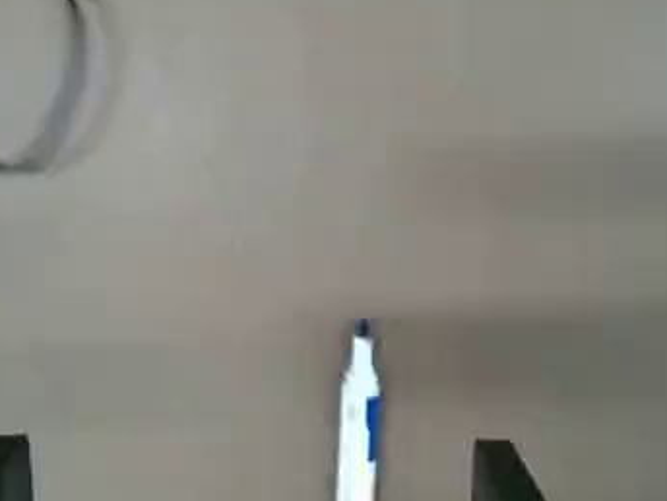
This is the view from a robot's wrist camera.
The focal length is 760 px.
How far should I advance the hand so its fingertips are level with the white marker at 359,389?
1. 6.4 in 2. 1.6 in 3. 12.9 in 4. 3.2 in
1

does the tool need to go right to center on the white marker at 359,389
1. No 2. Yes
2

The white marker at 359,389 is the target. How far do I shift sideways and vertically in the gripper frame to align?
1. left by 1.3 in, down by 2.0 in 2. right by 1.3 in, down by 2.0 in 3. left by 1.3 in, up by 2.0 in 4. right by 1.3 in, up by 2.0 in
2

